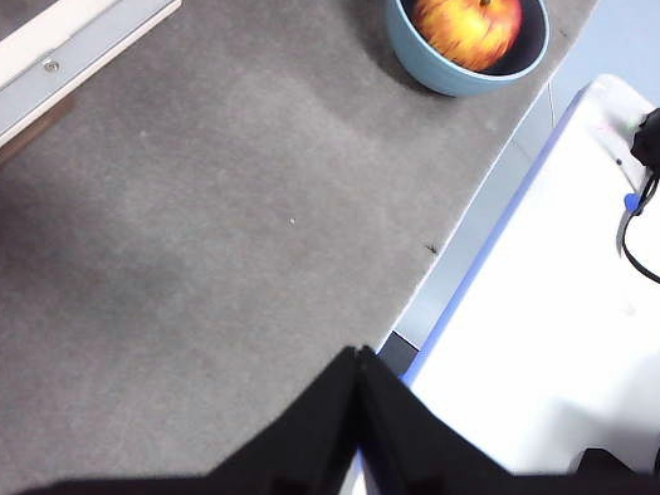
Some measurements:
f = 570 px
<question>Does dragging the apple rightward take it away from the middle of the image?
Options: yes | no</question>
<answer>yes</answer>
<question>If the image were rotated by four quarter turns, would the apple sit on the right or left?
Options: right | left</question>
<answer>right</answer>
